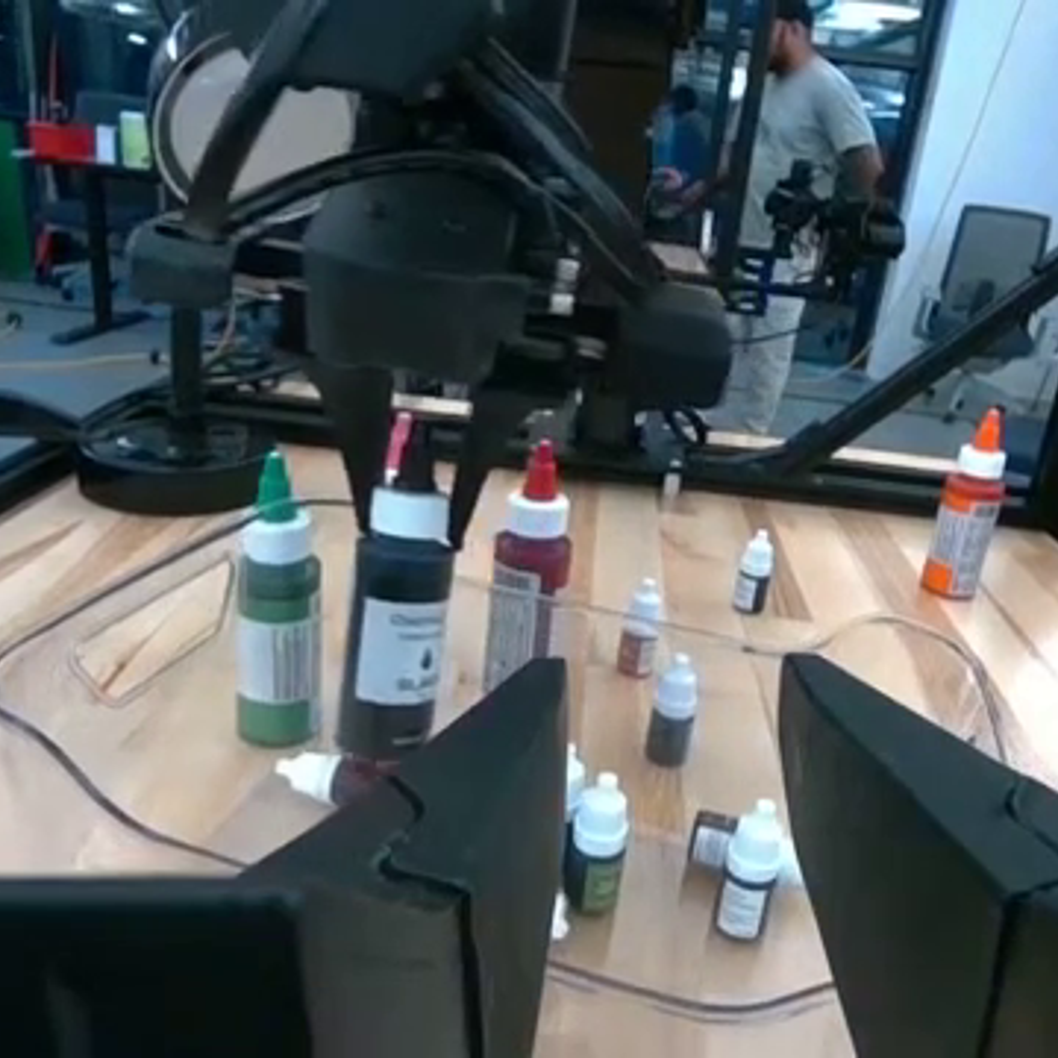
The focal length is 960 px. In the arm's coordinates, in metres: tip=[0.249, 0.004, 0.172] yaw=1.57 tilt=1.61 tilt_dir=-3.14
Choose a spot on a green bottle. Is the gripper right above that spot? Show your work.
Green bottle: pixel (271, 601)
Where the gripper would land: below the picture
Error right in the picture ≈ -0.126 m
Error up in the picture ≈ 0.247 m
Picture right, in the arm's axes = (cos(yaw), sin(yaw)) = (cos(1.57), sin(1.57)) = (0.001, 1.000)
Picture up, in the arm's axes = (-sin(yaw), cos(yaw)) = (-1.000, 0.001)
Move = error right × picture right + error up × picture up = -0.126 × (0.001, 1.000) + 0.247 × (-1.000, 0.001) = (-0.247, -0.126) m
Target = tip + move = (0.249, 0.004) + (-0.247, -0.126) = (0.002, -0.122) m
Distance to move = √((-0.247)² + (-0.126)²) = 0.277 m
Lined up (within 0.02 m)? 0.277 ≥ 0.02, so no
